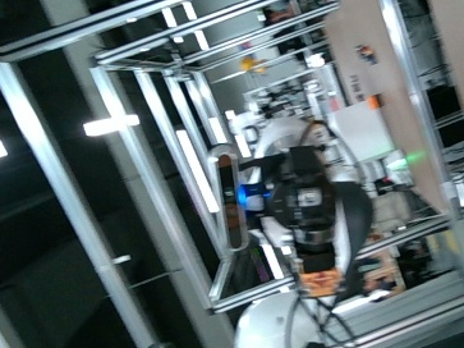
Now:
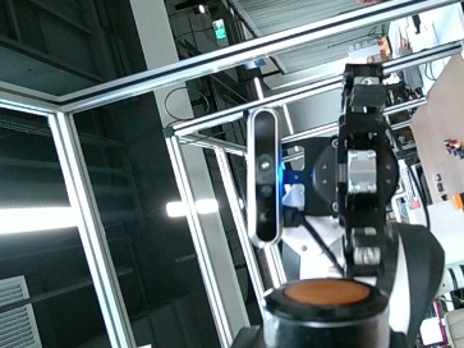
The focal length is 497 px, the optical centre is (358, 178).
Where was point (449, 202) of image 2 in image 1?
[365, 103]
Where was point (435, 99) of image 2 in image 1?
[345, 6]
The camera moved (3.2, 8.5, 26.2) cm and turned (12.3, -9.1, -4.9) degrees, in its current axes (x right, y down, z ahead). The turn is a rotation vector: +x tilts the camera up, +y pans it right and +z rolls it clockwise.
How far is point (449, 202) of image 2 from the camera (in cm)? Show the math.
In image 1: (365, 103)
Lens distortion: small
With the camera's turn undone = (365, 103) rotated by (-12.3, 9.1, 4.9) degrees = (446, 214)
Parallax in y = 214 - 202 = 12 px
Pixels from centre = 214 - 178 = 36 px
Depth = (focal length * move down - pixels from centre * move ahead) / parallax = (497 * 8.5 - 36 * 26.2) / 12 = (4224.5 - 943.2) / 12 = 3281.3 / 12 = 273.4 cm
